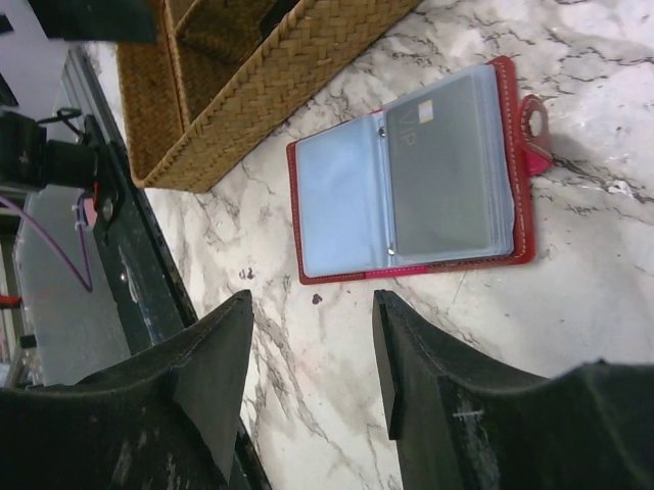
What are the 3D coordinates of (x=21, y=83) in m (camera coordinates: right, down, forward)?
(-0.553, -0.296, 0.710)

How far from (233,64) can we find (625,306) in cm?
33.0

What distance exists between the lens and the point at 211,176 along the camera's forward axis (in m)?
0.35

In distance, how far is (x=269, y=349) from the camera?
0.32 m

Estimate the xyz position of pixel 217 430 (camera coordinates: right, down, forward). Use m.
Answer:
(-0.029, 0.047, 0.102)

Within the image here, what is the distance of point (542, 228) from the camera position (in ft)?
0.62

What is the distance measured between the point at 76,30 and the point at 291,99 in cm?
12.9

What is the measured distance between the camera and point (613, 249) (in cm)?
16.9

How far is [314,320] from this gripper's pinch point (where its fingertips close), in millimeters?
142

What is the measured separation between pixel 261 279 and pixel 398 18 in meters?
0.21

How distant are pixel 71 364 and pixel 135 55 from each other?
525 millimetres

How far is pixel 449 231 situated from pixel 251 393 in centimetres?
22.3

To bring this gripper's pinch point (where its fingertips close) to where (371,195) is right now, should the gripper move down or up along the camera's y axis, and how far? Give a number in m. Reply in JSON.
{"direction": "up", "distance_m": 0.051}

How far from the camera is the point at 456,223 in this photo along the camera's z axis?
0.659 ft

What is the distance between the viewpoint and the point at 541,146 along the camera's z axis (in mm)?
163

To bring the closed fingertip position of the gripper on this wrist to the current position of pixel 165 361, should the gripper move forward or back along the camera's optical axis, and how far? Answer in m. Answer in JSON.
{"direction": "back", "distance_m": 0.065}

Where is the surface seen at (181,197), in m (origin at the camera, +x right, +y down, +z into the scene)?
(-0.157, -0.053, 0.423)

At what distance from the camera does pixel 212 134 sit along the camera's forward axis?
0.29 metres

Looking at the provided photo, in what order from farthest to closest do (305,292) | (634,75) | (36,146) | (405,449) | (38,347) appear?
(38,347) → (36,146) → (305,292) → (634,75) → (405,449)

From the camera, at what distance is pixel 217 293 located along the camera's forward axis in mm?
372

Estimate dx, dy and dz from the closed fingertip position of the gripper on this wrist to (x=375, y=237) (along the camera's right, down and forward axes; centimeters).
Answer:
(3.3, -2.6, 8.9)

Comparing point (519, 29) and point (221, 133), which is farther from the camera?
point (221, 133)

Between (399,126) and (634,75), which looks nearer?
(634,75)

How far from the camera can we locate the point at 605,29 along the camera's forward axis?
0.17 metres

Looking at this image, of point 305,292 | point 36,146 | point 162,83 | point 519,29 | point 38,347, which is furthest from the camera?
point 38,347

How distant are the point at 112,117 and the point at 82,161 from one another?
0.08m

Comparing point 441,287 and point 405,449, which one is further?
point 441,287
